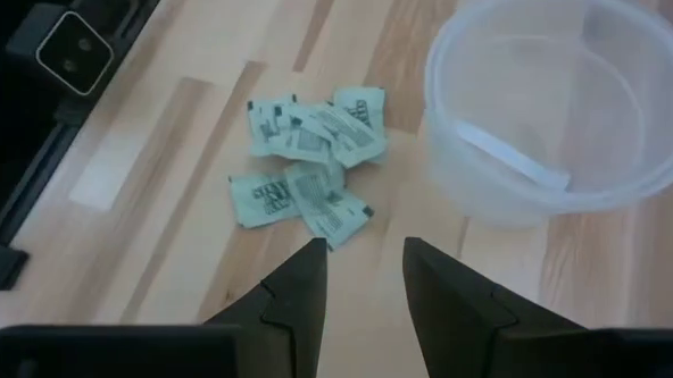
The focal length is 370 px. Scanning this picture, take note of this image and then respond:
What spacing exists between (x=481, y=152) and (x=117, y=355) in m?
0.232

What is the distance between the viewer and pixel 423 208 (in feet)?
0.740

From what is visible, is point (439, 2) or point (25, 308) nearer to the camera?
point (25, 308)

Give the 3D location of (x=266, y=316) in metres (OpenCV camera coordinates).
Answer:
(-0.012, 0.021, 0.061)

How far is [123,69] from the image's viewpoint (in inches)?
11.23

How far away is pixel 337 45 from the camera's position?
0.275 m

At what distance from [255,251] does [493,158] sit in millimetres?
159

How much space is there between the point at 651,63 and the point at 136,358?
20.6 centimetres

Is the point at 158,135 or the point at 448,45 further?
the point at 158,135

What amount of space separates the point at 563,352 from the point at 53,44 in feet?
0.999

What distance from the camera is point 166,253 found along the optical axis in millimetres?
229

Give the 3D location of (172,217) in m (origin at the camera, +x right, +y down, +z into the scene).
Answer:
(-0.107, 0.018, 0.237)

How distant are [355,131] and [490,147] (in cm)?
8.7

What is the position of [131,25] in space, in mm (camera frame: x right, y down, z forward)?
(-167, -133, 294)

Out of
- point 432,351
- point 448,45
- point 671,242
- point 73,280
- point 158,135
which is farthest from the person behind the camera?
point 158,135

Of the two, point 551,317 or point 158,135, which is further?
point 158,135

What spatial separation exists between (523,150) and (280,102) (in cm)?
16.4

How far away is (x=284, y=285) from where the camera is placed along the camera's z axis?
7.3 cm

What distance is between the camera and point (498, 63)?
19.3 centimetres

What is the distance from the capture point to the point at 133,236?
9.23 inches

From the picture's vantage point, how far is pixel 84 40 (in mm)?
249

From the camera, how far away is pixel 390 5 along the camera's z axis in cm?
28.4

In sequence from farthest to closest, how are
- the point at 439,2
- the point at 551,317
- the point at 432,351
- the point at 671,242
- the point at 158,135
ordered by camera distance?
1. the point at 439,2
2. the point at 158,135
3. the point at 671,242
4. the point at 432,351
5. the point at 551,317
